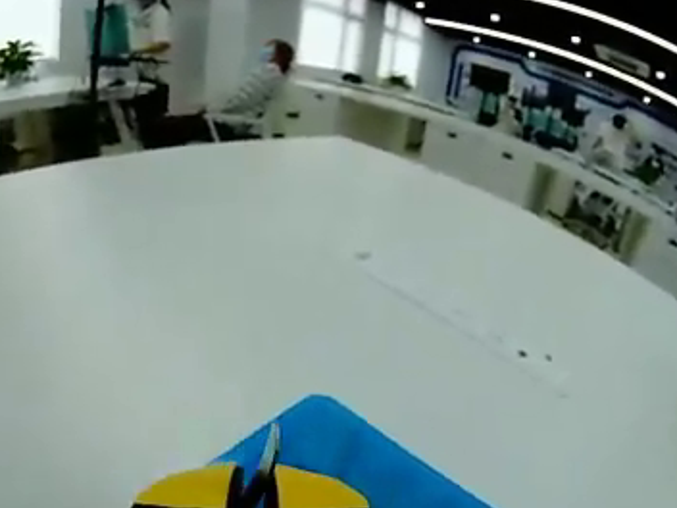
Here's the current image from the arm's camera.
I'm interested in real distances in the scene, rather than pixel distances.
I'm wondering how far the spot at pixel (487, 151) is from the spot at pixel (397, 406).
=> 241.2 cm
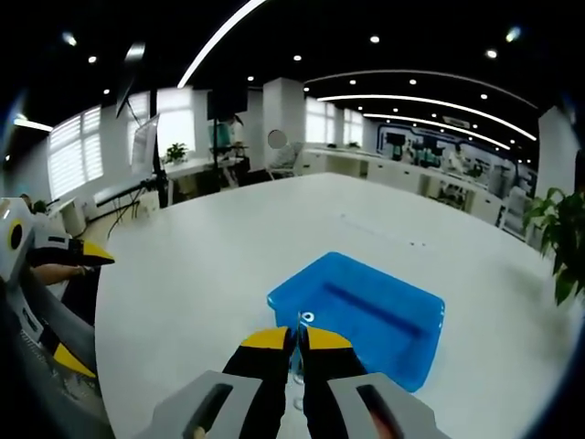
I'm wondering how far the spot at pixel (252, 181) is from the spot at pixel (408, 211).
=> 221.9 cm
